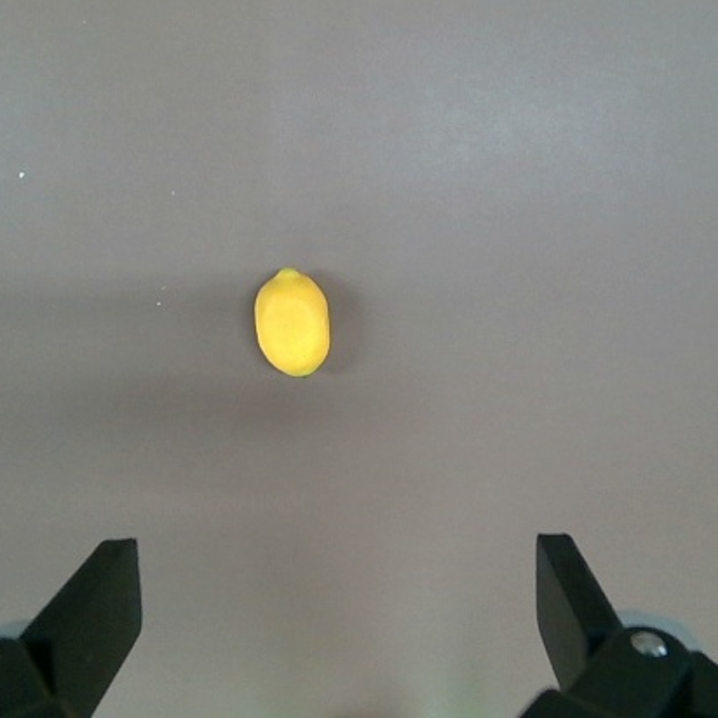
How far forward until the jaws are level with the lemon?
Answer:
Roughly 38.7 cm ahead of the tips.
What two moves in the plane at right angles to the fingers would put the TCP in line with the lemon?
Answer:
Needs 5.9 cm to the left and 1.1 cm up to point at the lemon.
